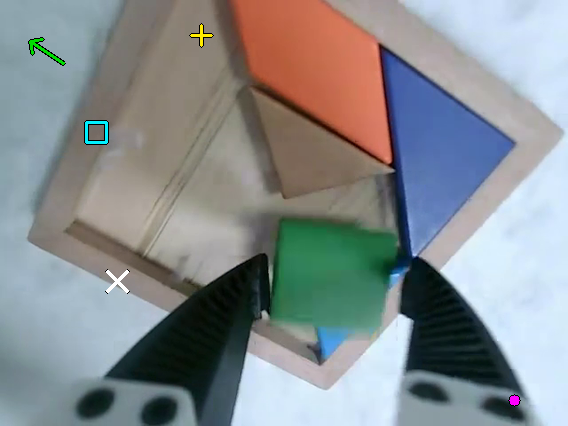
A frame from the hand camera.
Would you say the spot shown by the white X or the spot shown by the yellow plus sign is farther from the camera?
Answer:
The spot shown by the white X is the farther one.
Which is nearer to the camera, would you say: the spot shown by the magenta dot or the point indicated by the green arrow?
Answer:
The spot shown by the magenta dot is nearer the lens.
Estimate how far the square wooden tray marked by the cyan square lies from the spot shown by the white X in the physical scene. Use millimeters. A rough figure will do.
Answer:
Straight line: 54 mm.
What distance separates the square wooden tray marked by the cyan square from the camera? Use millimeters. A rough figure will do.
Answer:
Roughly 130 mm.
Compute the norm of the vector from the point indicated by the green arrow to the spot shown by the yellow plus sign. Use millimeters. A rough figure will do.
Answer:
I'd say 54 mm.
